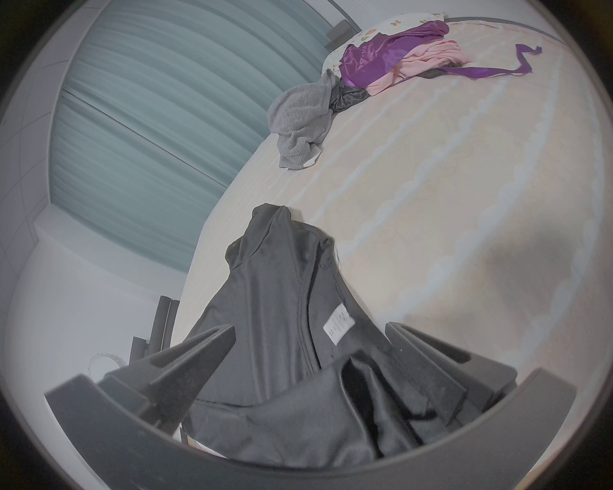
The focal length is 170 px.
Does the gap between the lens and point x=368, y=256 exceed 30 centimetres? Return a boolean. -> False
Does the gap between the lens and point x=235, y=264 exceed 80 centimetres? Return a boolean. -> False
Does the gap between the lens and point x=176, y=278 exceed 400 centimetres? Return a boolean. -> False
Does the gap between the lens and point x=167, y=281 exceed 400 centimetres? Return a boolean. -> False
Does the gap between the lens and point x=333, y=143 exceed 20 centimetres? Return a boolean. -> True
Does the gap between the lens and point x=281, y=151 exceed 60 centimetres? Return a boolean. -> False
